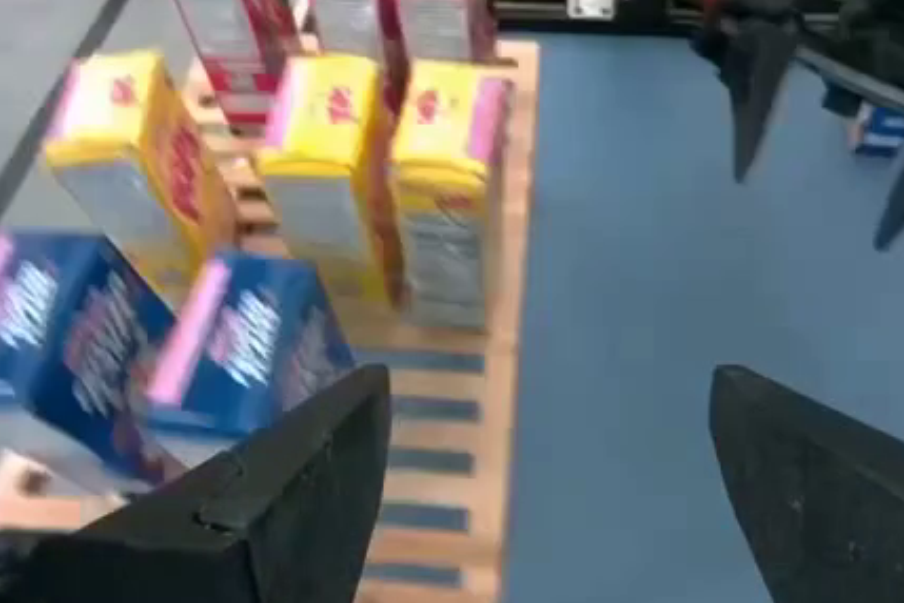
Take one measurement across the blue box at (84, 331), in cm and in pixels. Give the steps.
Actual span ≈ 7.0 cm
Edge pixels: (48, 424), (117, 249)
Span in the image = √((117 - 48)² + (424 - 249)²) = 188 px
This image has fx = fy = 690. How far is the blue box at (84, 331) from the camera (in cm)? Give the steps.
Depth = focal length × actual span / span in the image = 690 × 7.0 / 188 = 25.7 cm
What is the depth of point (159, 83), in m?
0.32
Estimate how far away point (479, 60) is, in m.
0.40
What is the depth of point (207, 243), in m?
0.36
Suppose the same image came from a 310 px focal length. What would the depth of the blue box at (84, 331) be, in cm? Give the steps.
Depth = focal length × actual span / span in the image = 310 × 7.0 / 188 = 11.5 cm
